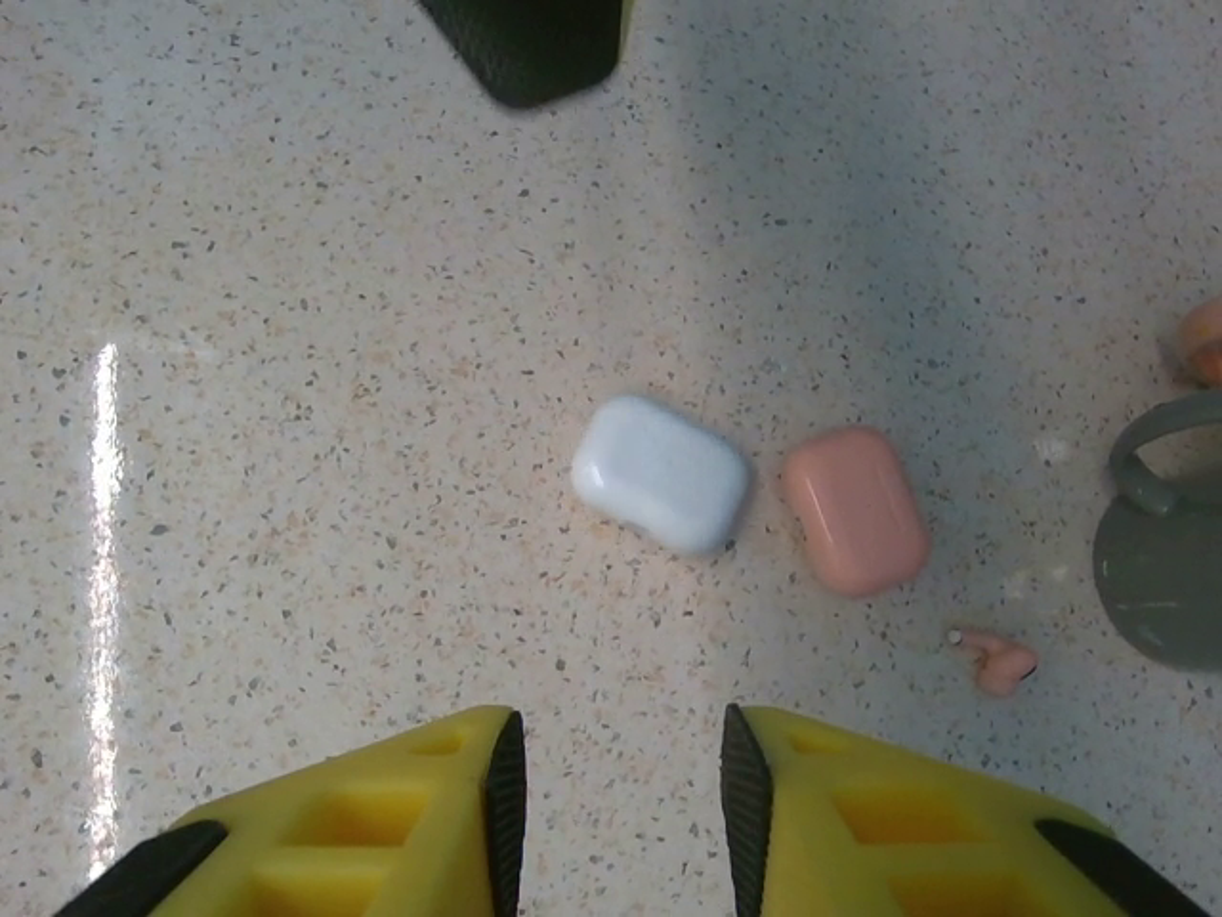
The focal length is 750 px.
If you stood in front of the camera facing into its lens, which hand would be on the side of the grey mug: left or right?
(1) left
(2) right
1
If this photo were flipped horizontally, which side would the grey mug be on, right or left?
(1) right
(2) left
2
